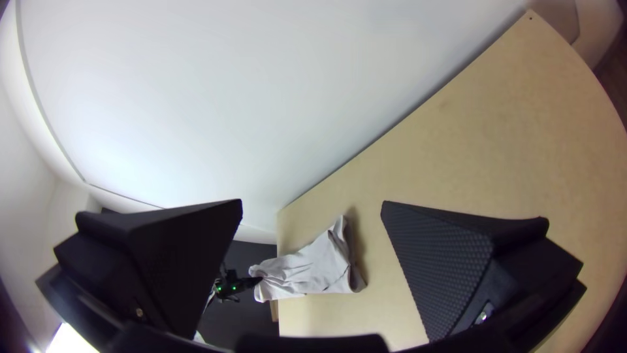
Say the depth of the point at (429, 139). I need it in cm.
42.9 cm.

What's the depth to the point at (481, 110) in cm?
32.6 cm.

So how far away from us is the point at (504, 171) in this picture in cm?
26.5 cm.

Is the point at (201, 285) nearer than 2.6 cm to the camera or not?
No.

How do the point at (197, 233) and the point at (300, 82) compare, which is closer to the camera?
The point at (197, 233).

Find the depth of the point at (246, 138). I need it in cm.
59.6 cm.

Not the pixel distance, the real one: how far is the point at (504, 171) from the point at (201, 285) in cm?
40.8 cm.

